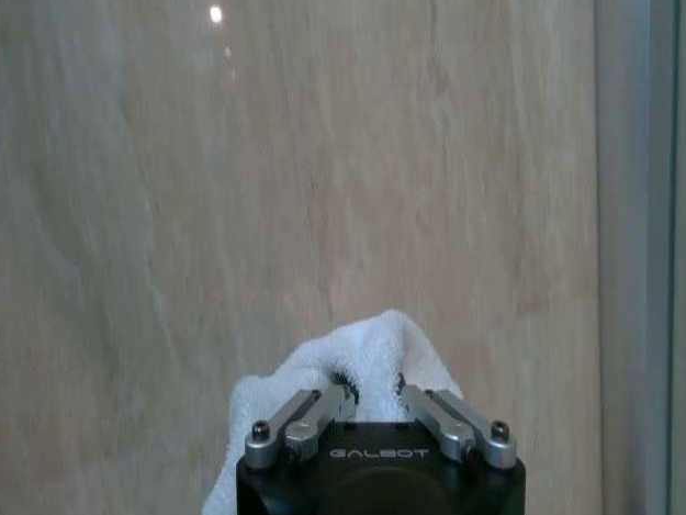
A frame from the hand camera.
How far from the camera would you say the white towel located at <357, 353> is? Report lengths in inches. 7.8 in
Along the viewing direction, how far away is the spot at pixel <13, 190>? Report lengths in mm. 239 mm
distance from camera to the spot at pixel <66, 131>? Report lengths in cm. 24.1 cm
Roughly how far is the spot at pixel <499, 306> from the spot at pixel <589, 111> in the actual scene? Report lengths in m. 0.153 m
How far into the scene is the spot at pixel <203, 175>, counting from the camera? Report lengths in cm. 26.0 cm
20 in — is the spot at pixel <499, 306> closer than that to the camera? yes
